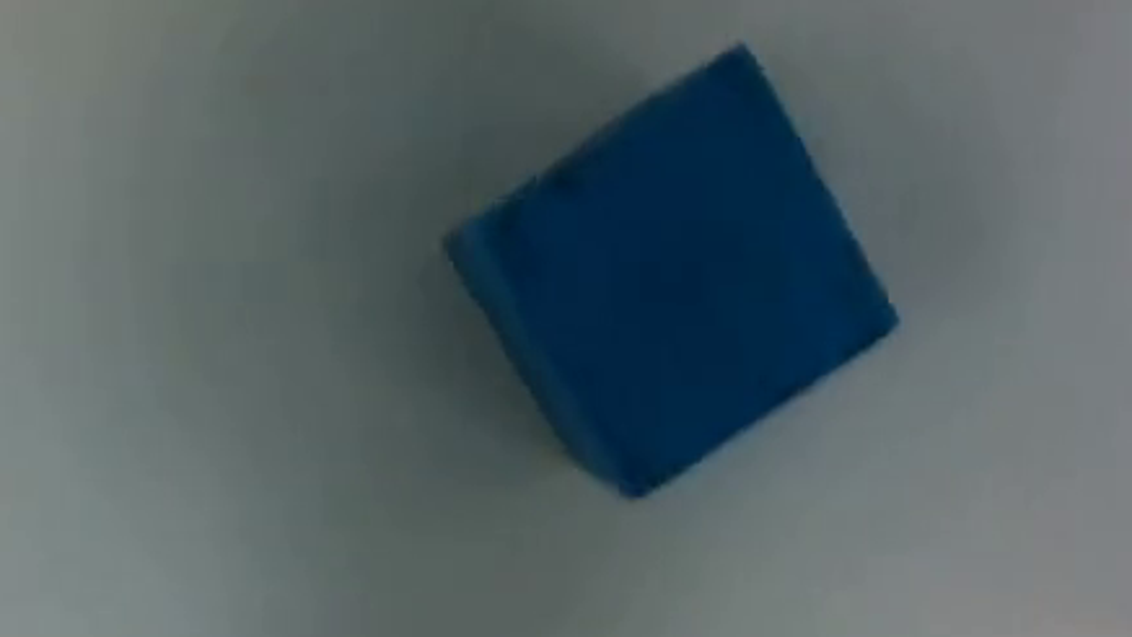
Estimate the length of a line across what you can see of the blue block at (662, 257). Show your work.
Actual size: about 4.9 cm
Edges: (587, 144), (767, 413)
Apparent size = sqrt((767 - 587)^2 + (413 - 144)^2) = 324 px
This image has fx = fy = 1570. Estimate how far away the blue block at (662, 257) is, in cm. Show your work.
Distance from the camera = focal length * actual size / apparent size = 1570 * 4.9 / 324 = 23.7 cm
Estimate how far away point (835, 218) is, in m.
0.238
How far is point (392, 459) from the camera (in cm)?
28.7
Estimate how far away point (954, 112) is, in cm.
28.6
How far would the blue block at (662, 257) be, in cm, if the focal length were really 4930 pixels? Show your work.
Distance from the camera = focal length * actual size / apparent size = 4930 * 4.9 / 324 = 74.6 cm
